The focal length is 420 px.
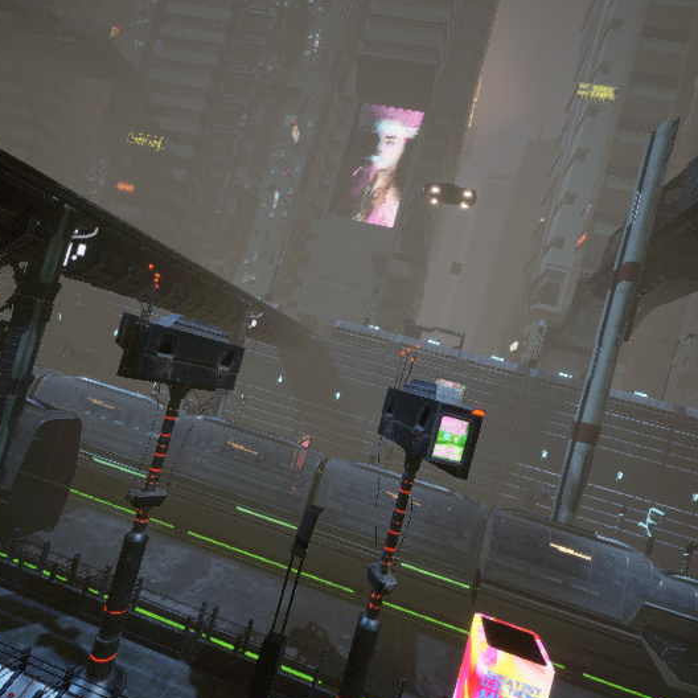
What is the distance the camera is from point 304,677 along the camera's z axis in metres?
13.8

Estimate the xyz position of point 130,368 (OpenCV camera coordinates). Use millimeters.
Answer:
(-5155, 483, 10145)

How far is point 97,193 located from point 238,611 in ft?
195

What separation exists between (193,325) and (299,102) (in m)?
54.3

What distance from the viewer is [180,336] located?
34.1ft

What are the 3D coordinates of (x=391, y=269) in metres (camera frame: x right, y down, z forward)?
(5.43, -9.80, 53.00)

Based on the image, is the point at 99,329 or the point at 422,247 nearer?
the point at 99,329

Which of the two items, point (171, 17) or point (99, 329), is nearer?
point (99, 329)

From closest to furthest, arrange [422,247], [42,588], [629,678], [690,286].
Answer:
1. [42,588]
2. [629,678]
3. [690,286]
4. [422,247]

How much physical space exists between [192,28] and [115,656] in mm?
67966

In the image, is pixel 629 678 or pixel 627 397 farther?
pixel 627 397

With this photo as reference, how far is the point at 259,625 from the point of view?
1622 centimetres

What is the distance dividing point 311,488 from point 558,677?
13.7m

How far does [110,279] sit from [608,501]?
123 feet

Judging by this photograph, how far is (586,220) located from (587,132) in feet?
43.4

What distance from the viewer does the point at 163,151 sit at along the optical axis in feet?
182

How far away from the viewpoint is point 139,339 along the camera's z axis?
10.2 meters

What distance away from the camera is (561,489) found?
22.8 metres

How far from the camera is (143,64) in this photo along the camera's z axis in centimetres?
5977

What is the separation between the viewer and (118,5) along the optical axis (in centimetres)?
6983

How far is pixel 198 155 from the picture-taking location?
55430 millimetres

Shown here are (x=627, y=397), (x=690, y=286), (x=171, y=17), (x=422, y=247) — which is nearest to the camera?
(x=690, y=286)

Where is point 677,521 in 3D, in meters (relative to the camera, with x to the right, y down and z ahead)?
(26.07, 13.73, 32.17)
